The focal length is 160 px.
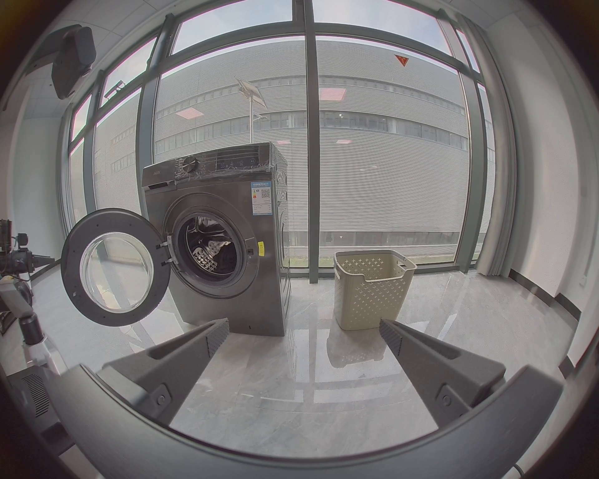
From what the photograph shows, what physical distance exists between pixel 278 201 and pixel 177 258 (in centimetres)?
50.2

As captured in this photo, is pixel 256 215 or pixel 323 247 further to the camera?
pixel 323 247

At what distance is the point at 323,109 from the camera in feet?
2.862

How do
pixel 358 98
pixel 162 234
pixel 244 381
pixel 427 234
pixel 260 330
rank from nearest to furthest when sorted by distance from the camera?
1. pixel 244 381
2. pixel 162 234
3. pixel 260 330
4. pixel 358 98
5. pixel 427 234

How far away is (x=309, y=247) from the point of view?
1.099 m

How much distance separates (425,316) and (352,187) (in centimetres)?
94.4

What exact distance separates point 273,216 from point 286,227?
0.296 metres

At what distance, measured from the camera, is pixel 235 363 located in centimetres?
56.0

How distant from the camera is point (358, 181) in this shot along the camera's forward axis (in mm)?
1032

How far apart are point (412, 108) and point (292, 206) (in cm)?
118.2

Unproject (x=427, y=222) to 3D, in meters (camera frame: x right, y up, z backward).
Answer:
(1.034, 0.133, -1.102)

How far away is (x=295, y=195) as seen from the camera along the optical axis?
3.617ft

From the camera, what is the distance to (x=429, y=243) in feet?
3.800

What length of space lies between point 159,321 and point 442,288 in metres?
1.954

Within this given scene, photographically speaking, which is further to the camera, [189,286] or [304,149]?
[304,149]

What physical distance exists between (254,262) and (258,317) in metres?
0.274

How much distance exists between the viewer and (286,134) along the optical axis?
3.256 feet

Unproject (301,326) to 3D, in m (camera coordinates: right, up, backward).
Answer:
(0.010, -0.458, -0.786)

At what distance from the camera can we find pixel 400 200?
1.060 meters

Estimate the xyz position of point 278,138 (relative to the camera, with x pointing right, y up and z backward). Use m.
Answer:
(-0.148, 0.694, -1.002)

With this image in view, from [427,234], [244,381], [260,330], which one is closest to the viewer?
[244,381]

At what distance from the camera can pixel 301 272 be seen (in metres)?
1.249

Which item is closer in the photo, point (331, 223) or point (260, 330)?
point (260, 330)
